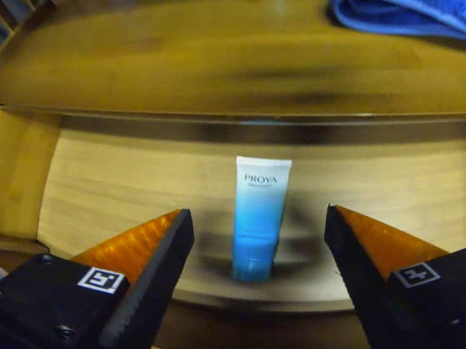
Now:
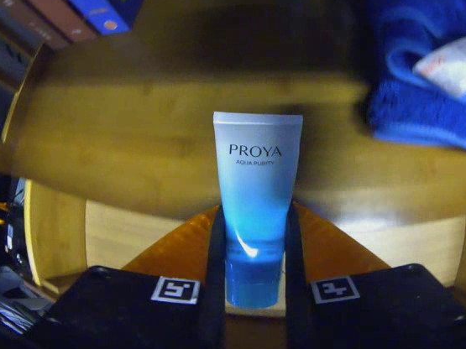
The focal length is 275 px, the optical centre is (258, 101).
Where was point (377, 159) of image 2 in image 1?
[350, 46]
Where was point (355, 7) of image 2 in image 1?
out of view
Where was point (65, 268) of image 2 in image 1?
[9, 225]
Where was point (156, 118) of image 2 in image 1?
[132, 30]
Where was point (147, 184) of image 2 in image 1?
[106, 80]
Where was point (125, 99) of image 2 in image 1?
[108, 22]
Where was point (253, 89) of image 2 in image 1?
[226, 3]
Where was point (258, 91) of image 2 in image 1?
[230, 4]
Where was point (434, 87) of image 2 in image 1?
out of view
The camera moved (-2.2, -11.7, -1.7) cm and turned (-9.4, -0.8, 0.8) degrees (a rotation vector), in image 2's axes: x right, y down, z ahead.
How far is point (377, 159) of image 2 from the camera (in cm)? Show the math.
Same point in image 1: (350, 46)
Lens distortion: too large to triangulate
Estimated depth ≈ 17.9 cm
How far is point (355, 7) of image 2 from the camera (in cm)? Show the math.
Same point in image 1: out of view, so can't triangulate
Estimated depth ≈ 24.0 cm
